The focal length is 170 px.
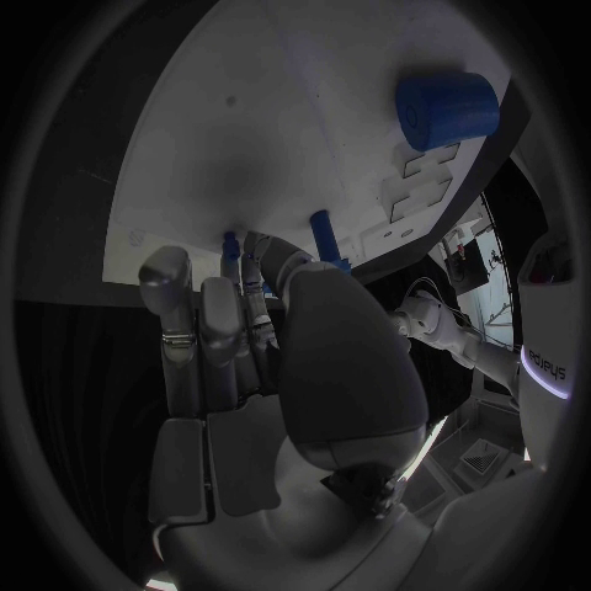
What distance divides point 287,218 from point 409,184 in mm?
106

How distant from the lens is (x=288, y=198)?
3.98 inches

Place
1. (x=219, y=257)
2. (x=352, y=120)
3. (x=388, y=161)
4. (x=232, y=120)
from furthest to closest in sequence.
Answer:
(x=219, y=257) → (x=388, y=161) → (x=352, y=120) → (x=232, y=120)

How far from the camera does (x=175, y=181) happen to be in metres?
0.06

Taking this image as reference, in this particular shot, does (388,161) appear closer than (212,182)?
No

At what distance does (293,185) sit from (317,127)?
0.03m

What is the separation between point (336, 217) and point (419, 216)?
0.484 ft

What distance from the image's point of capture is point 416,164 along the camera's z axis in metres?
0.09

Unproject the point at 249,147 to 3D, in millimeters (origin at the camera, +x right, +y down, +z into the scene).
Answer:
(-19, -53, 61)

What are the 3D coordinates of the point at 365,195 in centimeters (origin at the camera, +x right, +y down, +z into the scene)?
(6.8, -7.4, 13.4)

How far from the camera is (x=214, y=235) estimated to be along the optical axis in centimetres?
10.7

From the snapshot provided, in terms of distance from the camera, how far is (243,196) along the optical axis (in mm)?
86

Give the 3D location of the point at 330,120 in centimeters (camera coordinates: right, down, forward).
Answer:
(2.0, -7.4, 6.7)

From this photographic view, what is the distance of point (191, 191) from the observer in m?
0.07

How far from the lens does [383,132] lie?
0.08m

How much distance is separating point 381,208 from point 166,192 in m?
0.20

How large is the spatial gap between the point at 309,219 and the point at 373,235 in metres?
0.13

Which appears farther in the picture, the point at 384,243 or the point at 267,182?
the point at 384,243

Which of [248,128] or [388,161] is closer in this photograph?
[248,128]

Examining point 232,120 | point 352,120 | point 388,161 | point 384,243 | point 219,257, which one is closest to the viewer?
point 232,120

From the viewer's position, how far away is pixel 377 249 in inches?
10.89

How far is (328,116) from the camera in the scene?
0.07 metres

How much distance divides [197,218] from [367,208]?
0.517ft
